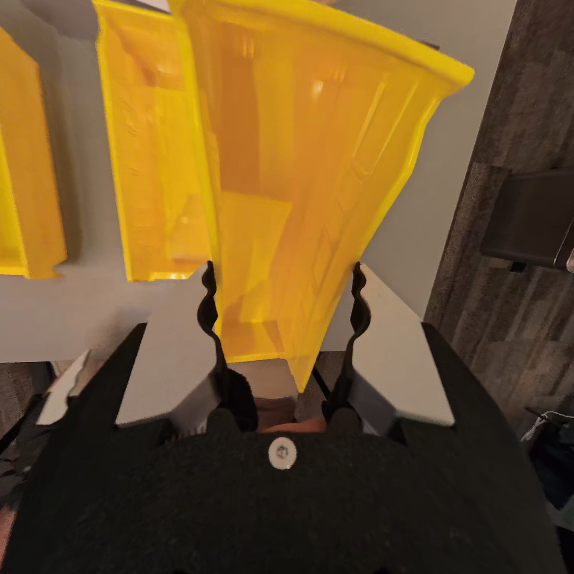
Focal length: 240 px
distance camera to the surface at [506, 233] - 122.5 centimeters
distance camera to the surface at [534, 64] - 109.0 centimeters
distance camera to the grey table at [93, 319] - 43.3 centimeters
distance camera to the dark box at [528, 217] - 113.4 centimeters
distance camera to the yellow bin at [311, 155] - 18.9 centimeters
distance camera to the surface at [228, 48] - 11.5 centimeters
